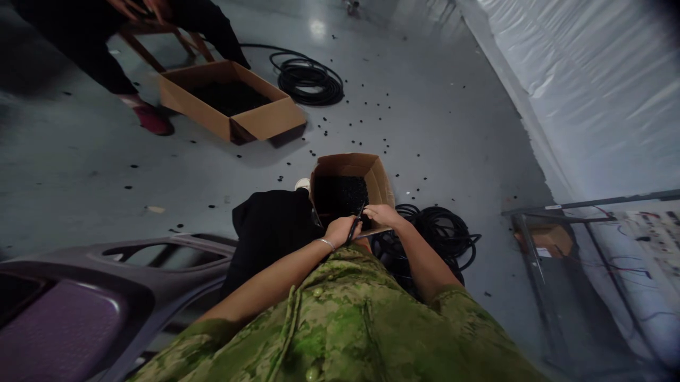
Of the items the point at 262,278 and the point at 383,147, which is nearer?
the point at 262,278

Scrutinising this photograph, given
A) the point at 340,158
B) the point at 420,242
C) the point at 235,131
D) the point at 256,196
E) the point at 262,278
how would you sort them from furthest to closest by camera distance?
the point at 235,131 → the point at 340,158 → the point at 256,196 → the point at 420,242 → the point at 262,278

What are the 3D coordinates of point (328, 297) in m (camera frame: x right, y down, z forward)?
(-0.011, 0.165, 0.203)

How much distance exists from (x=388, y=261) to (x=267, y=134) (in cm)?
110.0

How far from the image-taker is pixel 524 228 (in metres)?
0.94

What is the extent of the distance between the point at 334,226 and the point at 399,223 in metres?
0.16

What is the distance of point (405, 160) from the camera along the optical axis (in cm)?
112.4

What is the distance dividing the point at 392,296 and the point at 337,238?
0.20 m

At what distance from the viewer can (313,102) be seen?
122.1 centimetres

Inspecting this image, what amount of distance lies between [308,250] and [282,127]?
93.0 cm

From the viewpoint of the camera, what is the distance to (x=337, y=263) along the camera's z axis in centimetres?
33.6

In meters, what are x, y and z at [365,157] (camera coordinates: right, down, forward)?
(0.112, -0.188, 0.699)

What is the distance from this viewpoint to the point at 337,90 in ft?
4.07

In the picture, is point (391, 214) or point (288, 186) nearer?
point (391, 214)

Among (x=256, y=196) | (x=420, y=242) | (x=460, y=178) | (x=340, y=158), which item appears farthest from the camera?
(x=460, y=178)

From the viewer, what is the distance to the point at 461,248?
0.89m

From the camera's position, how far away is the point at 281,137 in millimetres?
1078

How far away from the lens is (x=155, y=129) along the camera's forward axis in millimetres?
1025

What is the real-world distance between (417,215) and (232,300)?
0.88 metres

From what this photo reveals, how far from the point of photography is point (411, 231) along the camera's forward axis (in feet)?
1.21

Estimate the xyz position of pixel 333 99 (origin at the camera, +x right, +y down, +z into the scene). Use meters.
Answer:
(-0.035, -0.868, 1.241)

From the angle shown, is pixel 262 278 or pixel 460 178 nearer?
pixel 262 278

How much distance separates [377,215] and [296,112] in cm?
94.3
